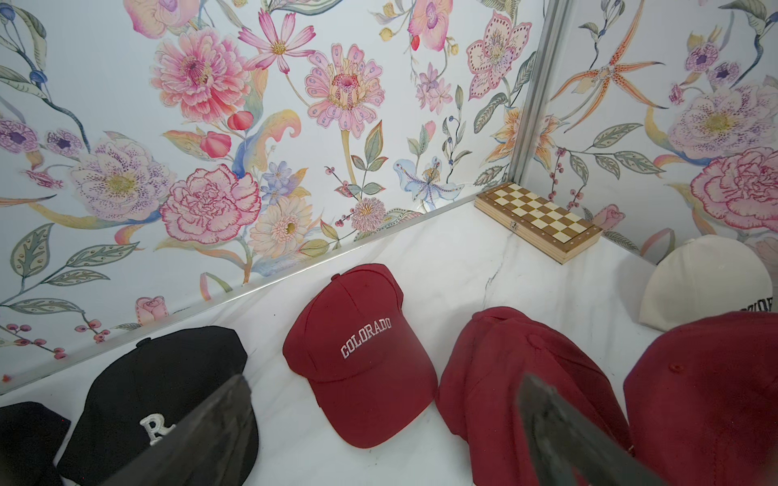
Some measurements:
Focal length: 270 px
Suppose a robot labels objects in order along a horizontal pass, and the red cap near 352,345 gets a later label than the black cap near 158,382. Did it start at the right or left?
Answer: left
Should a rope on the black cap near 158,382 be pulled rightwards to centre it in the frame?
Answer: yes
